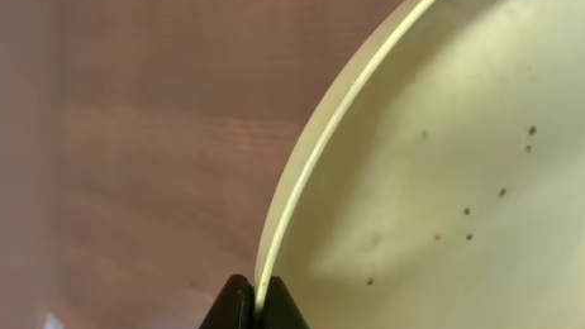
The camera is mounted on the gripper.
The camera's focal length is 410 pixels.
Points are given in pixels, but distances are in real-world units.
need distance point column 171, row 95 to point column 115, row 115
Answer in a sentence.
The distance of point column 171, row 95 from point column 115, row 115 is about 11.9 centimetres.
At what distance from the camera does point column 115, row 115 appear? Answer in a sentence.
The distance between the camera and point column 115, row 115 comes out to 49.9 centimetres.
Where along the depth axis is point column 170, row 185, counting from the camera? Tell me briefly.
Point column 170, row 185 sits 42.8 centimetres from the camera.
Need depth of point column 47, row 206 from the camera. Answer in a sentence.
Measured from the camera, point column 47, row 206 is 55.9 centimetres away.
